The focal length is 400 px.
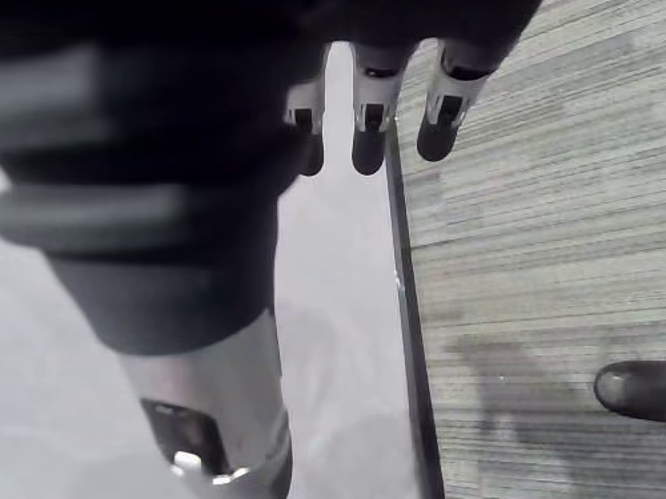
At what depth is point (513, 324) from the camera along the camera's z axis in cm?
59.4

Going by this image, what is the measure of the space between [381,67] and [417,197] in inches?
23.96

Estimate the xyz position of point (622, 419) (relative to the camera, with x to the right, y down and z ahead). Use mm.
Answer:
(358, 211, 502)

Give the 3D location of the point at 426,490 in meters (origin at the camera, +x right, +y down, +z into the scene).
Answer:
(0.135, 0.348, 0.573)

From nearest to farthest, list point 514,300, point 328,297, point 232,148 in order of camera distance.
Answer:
1. point 232,148
2. point 328,297
3. point 514,300

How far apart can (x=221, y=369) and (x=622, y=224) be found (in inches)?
25.15

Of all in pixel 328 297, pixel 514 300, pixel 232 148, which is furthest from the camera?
pixel 514 300

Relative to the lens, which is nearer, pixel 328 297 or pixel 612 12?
pixel 328 297

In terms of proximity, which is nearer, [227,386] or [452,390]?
[227,386]

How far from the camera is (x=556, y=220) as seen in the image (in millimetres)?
599

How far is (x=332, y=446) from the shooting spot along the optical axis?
39.7cm

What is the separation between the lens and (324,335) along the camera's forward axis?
439 mm

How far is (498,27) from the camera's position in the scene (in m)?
0.084

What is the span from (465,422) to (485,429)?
0.028 metres

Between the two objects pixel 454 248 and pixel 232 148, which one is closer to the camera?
pixel 232 148

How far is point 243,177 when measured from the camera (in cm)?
5.3

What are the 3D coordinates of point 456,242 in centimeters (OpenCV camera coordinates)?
(20.1, -1.1, 66.8)

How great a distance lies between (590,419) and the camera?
518 mm

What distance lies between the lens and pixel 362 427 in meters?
0.460

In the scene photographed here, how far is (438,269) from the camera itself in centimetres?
67.1

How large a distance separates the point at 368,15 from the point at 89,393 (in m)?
0.231

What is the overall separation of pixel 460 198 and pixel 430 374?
29.2 centimetres

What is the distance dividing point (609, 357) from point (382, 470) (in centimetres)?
32.5
